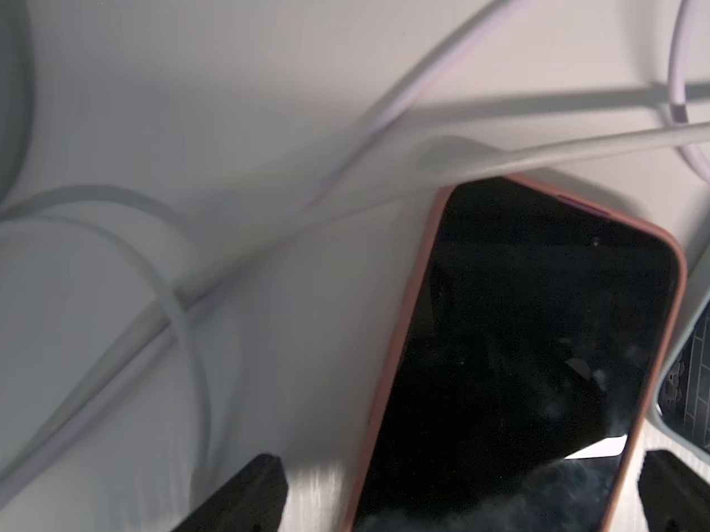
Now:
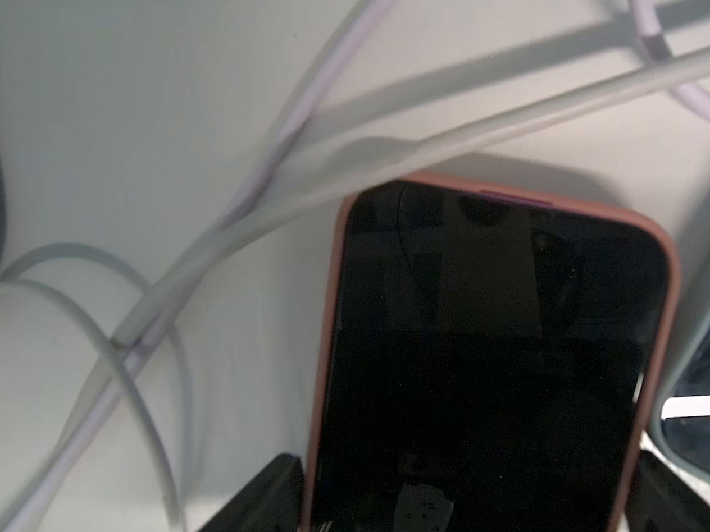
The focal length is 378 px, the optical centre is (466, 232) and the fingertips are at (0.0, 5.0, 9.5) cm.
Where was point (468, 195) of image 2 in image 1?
[546, 198]
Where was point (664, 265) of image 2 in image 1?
[677, 271]
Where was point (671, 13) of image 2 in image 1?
[690, 90]
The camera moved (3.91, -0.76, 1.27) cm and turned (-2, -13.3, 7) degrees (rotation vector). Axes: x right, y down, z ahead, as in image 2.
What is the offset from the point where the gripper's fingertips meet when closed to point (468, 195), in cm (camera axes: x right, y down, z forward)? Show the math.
Match in image 1: (546, 198)
Lens distortion: small
Without the rotation = (546, 198) rotated by (2, 13.3, -7) degrees = (638, 165)
Disparity in x = 638 - 468 = 170 px
Pixels from centre = 638 - 466 = 172 px
Depth = (focal length * move right - pixels from centre * move ahead) / disparity = (378 * 3.91 - 172 * 1.27) / 170 = (1477.98 - 218.44) / 170 = 1259.54 / 170 = 7.4 cm
Right of the camera = (x - centre x) * depth / focal length = (468 - 466) * 7.4 / 378 = 0.0 cm
Down from the camera = (y - centre y) * depth / focal length = (195 - 232) * 7.4 / 378 = -0.7 cm
From the fingertips = (right, down, depth) - fingertips = (0.0, -0.7, 7.4) - (0.0, 5.0, 9.5) = (0.0, -5.7, -2.1) cm
Between the fingers? no
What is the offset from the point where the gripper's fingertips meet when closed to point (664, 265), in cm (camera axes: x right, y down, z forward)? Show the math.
Match in image 1: (677, 271)
Lens distortion: small
Without the rotation = (677, 271) rotated by (2, 13.3, -7) degrees = (814, 227)
Disparity in x = 814 - 664 = 150 px
Pixels from centre = 814 - 466 = 348 px
Depth = (focal length * move right - pixels from centre * move ahead) / disparity = (378 * 3.91 - 348 * 1.27) / 150 = (1477.98 - 441.96) / 150 = 1036.02 / 150 = 6.9 cm
Right of the camera = (x - centre x) * depth / focal length = (664 - 466) * 6.9 / 378 = 3.6 cm
Down from the camera = (y - centre y) * depth / focal length = (265 - 232) * 6.9 / 378 = 0.6 cm
From the fingertips = (right, down, depth) - fingertips = (3.6, 0.6, 6.9) - (0.0, 5.0, 9.5) = (3.6, -4.4, -2.6) cm
Between the fingers? no
